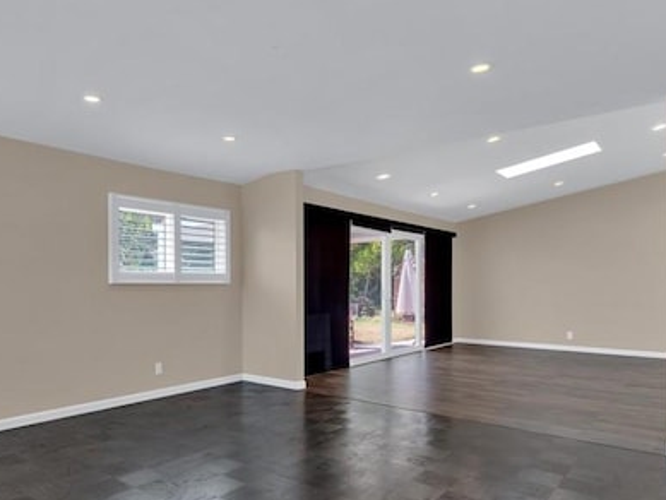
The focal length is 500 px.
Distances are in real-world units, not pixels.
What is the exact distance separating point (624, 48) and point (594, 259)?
276 inches

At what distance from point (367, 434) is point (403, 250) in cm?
535

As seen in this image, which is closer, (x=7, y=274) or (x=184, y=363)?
(x=7, y=274)

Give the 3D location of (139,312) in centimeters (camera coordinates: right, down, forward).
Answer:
(-204, 66, 501)

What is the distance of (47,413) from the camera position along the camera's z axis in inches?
163

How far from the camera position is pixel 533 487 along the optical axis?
3157 mm

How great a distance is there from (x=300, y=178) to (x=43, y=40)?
137 inches

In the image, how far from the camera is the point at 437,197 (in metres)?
8.33

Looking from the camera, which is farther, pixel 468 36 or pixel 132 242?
pixel 132 242

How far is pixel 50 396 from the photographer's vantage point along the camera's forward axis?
419cm

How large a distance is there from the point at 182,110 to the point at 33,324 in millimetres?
2304

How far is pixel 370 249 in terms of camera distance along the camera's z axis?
827 cm

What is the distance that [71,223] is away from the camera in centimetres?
446

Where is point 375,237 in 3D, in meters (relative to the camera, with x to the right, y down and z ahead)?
(0.66, -0.19, 8.34)

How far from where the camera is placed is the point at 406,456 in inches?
142

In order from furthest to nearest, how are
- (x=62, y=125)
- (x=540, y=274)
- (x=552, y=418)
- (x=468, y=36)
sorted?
(x=540, y=274)
(x=552, y=418)
(x=62, y=125)
(x=468, y=36)

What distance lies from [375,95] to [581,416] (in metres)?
3.56

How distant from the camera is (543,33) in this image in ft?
9.47

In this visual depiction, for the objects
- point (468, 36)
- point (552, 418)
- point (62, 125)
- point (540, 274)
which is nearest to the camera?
point (468, 36)

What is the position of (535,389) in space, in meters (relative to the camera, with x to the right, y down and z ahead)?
(2.35, 1.66, 6.13)

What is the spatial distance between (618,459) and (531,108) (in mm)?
2624

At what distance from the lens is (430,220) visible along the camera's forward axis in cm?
977

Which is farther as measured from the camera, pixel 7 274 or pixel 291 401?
pixel 291 401
